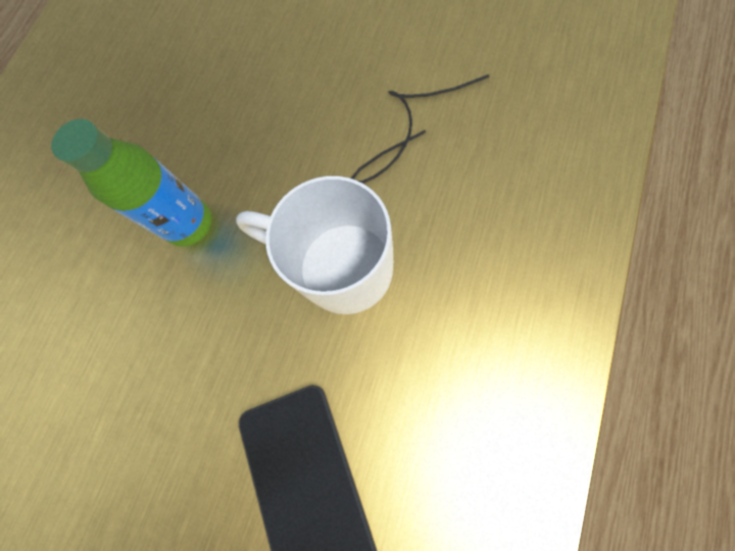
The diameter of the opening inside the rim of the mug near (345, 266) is 3.1 inches.
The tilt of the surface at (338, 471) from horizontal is 0°.
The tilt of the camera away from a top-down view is 17°.
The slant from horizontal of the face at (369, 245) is 0°.
